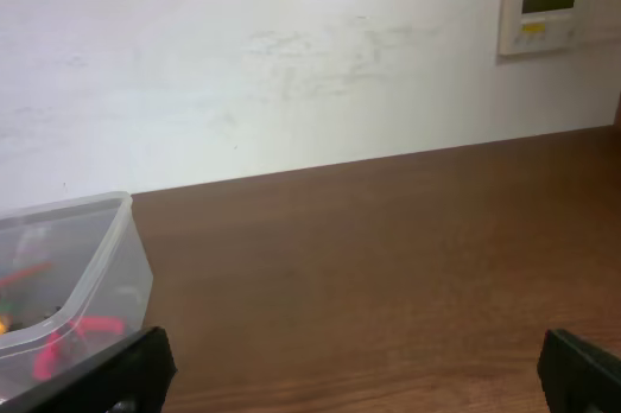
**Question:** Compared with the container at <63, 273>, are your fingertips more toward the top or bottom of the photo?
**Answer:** The fingertips are nearer the bottom of the photo than the container at <63, 273>.

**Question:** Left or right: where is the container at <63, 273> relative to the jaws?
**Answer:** I'd say left.

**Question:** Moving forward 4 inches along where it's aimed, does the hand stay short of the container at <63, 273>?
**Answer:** Yes.

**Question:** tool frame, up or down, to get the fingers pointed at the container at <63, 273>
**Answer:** The gripper should go down.

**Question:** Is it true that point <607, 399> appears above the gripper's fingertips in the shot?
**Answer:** No.

